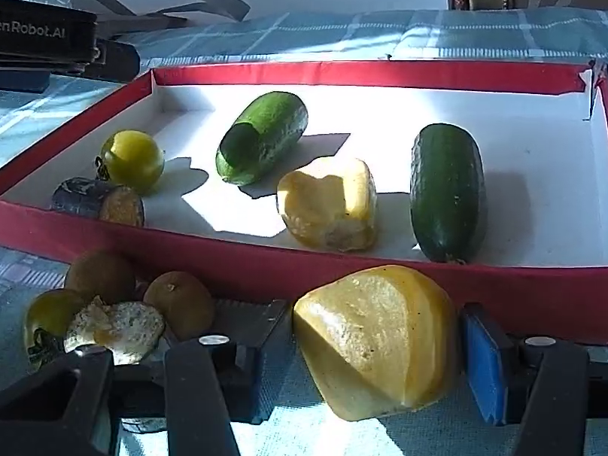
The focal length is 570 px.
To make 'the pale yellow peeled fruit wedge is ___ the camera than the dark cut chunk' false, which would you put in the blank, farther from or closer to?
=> farther from
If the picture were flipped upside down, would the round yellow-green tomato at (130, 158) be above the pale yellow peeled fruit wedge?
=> no
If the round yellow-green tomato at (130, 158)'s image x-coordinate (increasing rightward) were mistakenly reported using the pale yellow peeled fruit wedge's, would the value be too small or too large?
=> too large
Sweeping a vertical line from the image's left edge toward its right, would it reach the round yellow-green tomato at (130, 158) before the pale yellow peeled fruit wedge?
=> yes
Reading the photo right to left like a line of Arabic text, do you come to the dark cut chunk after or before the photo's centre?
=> after
